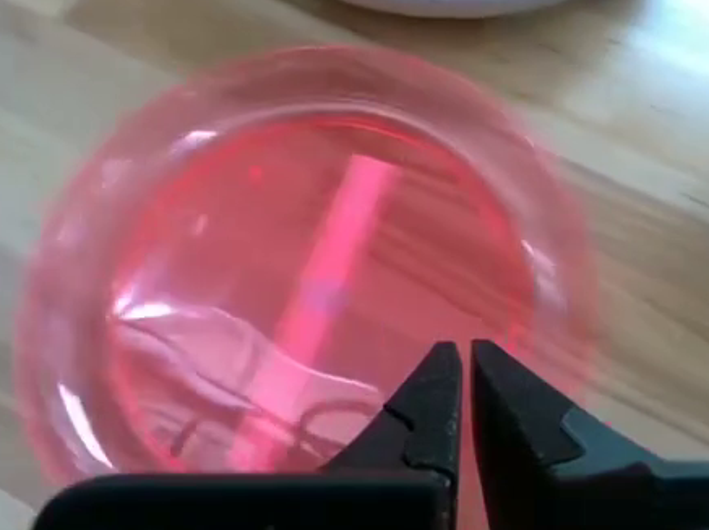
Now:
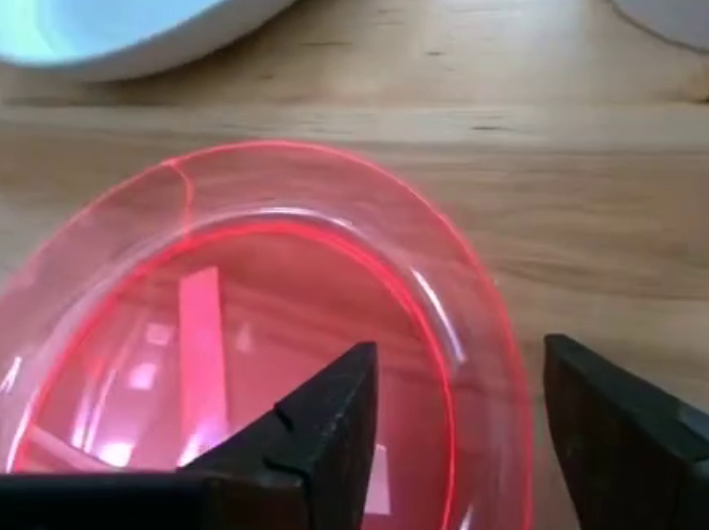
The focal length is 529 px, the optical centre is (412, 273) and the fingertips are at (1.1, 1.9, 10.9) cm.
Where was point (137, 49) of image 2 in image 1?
out of view
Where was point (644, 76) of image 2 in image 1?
out of view
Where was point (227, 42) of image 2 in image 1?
[480, 17]
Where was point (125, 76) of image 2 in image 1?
[360, 3]
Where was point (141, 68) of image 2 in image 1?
[377, 4]
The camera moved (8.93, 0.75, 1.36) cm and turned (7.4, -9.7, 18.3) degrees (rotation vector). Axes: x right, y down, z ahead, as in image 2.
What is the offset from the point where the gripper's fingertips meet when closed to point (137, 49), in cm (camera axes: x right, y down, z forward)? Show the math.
Match in image 1: out of view, so can't triangulate
Depth ≈ 16.8 cm
Right of the camera ≈ -8.9 cm
Down from the camera ≈ -7.2 cm
Offset = (right, down, depth) − fingertips = (-8.9, -7.2, 16.8) − (1.1, 1.9, 10.9) = (-10.0, -9.1, 5.9) cm
Is that point where the fingertips would close? no
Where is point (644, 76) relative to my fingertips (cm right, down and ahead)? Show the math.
Match in image 1: out of view, so can't triangulate
Depth ≈ 13.7 cm
Right of the camera = (x − centre x) × depth ÷ focal length = (644 − 412) × 13.7 ÷ 529 = 6.0 cm
Down from the camera = (y − centre y) × depth ÷ focal length = (76 − 273) × 13.7 ÷ 529 = -5.1 cm
Offset = (right, down, depth) − fingertips = (6.0, -5.1, 13.7) − (1.1, 1.9, 10.9) = (4.9, -7.0, 2.8) cm
Is that point where the fingertips would close? no
